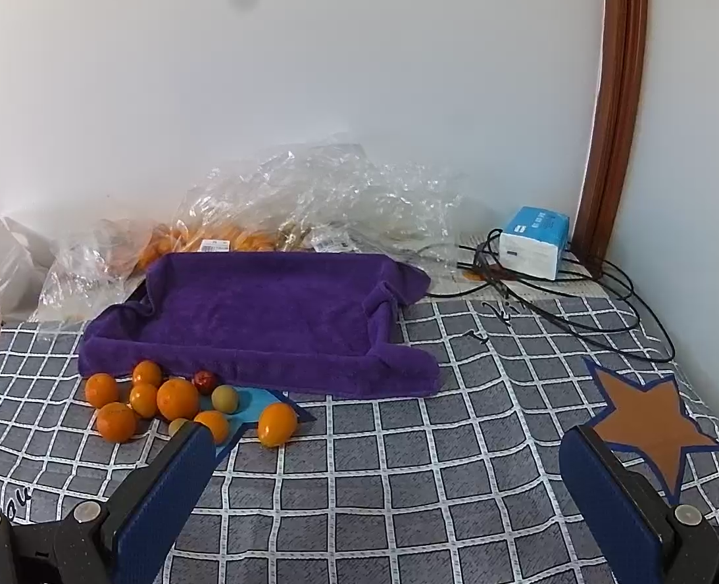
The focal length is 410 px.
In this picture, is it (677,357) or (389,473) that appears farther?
(677,357)

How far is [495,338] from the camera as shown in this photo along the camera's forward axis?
429 mm

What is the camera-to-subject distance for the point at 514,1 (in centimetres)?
47.3

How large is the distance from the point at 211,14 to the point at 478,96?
0.44 metres

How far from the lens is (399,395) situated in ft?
1.21

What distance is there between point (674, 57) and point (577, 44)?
171 mm

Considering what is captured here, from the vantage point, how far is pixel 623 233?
582mm

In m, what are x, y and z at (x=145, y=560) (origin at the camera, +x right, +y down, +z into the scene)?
(-0.047, 0.056, 0.064)

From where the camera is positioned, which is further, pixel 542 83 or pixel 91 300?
pixel 542 83

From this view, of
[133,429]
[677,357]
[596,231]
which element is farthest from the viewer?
[596,231]

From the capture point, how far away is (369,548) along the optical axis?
0.24 metres

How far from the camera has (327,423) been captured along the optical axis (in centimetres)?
34.9

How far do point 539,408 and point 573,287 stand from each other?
0.26 m

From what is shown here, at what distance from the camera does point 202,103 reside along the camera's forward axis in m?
0.56

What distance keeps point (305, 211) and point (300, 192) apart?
0.03 m

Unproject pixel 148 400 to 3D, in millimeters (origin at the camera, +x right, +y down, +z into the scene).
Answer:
(-203, 100, 339)

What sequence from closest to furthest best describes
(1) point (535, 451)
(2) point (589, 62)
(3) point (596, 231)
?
(1) point (535, 451) < (2) point (589, 62) < (3) point (596, 231)

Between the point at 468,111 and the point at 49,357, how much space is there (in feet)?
2.31

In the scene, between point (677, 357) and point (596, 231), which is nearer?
point (677, 357)

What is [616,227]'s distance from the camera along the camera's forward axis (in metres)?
0.60

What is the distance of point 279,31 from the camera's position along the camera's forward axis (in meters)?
0.51

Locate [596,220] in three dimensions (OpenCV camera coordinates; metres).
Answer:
(0.424, -0.133, 0.632)

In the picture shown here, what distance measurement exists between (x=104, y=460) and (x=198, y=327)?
20.1 centimetres
